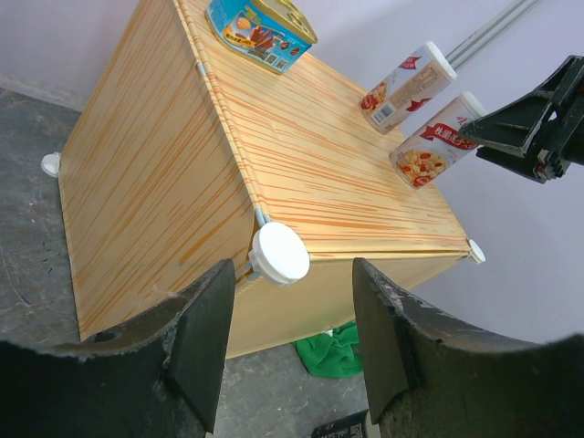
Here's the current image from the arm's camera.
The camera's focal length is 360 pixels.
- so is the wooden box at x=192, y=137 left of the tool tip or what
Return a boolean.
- True
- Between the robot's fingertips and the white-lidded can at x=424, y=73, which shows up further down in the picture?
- The robot's fingertips.
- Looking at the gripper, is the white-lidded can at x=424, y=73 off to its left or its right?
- Right.
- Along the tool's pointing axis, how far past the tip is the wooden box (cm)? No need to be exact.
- About 13 cm.
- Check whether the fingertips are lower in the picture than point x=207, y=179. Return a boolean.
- True.
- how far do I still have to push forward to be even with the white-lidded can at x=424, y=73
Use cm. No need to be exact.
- About 36 cm.
